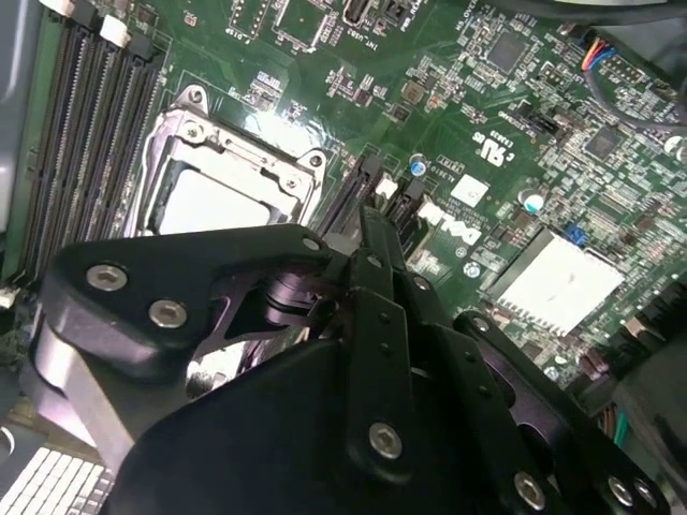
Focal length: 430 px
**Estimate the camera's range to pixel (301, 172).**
18.4 centimeters.

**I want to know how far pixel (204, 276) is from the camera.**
8.4 centimeters.

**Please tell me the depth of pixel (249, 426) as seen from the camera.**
6.3 centimeters.

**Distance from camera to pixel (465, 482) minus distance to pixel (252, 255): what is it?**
-2.9 centimeters.

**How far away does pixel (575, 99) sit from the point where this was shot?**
17.0 centimeters.

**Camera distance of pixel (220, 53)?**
16.6 centimeters.

